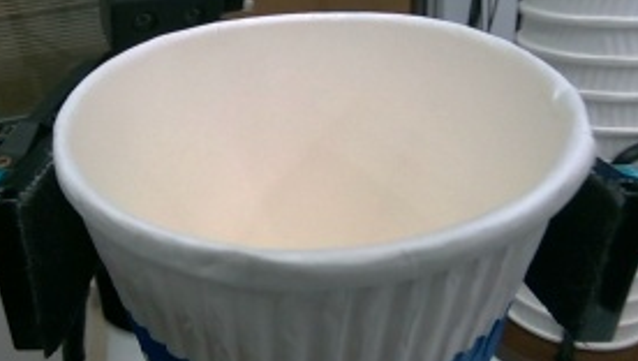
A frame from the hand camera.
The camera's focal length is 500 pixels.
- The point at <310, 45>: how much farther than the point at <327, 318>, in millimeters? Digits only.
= 52
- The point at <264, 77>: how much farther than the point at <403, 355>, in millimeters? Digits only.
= 43
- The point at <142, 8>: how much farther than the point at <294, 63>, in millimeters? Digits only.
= 55
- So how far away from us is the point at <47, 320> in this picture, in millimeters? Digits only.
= 78
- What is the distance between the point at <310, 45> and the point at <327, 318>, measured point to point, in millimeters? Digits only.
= 68
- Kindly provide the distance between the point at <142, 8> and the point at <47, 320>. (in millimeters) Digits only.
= 119
